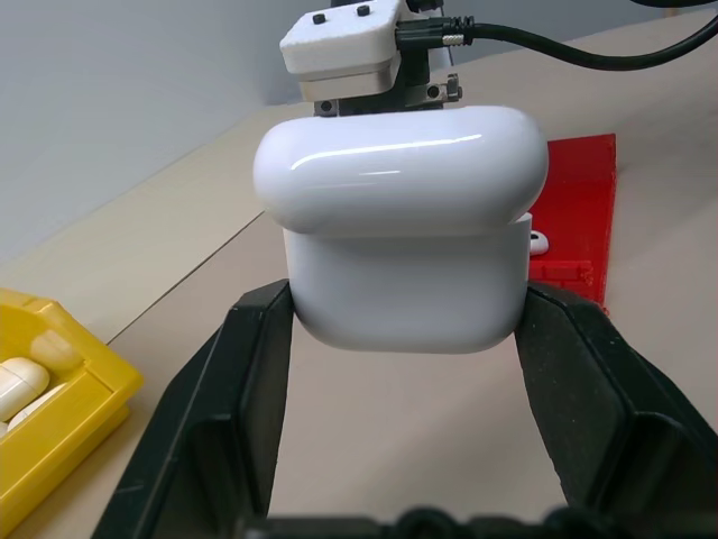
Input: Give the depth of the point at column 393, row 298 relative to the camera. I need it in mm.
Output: 89 millimetres
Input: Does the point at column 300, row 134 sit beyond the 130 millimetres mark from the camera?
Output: no
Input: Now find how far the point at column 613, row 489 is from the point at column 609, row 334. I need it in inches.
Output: 0.9 inches
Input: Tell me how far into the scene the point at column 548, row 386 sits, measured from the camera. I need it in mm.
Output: 81 millimetres
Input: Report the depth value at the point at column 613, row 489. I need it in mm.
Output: 65 millimetres
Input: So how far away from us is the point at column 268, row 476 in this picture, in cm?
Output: 7.3 centimetres
